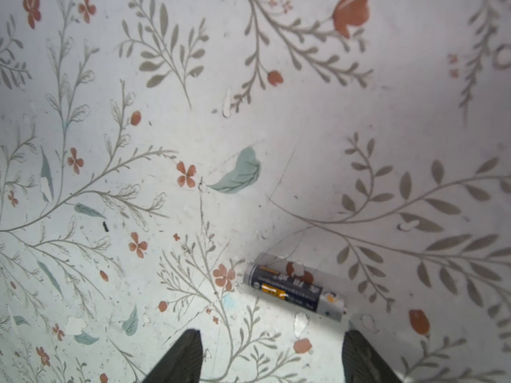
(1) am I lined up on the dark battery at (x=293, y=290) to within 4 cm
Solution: Yes
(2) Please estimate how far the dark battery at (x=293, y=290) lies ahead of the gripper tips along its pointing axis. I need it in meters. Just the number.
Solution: 0.009
